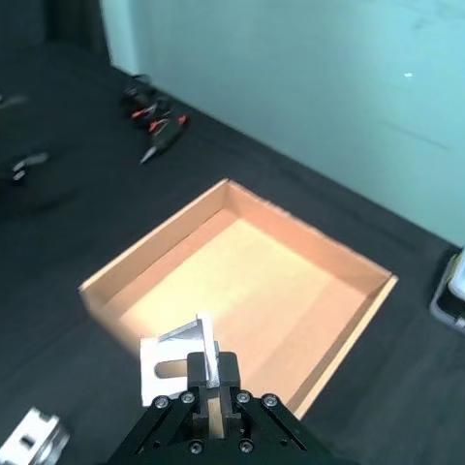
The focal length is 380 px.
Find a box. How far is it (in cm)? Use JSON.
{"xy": [292, 297], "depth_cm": 37.2}
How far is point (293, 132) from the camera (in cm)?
83.0
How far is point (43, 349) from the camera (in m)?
0.335
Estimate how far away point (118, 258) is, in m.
0.354
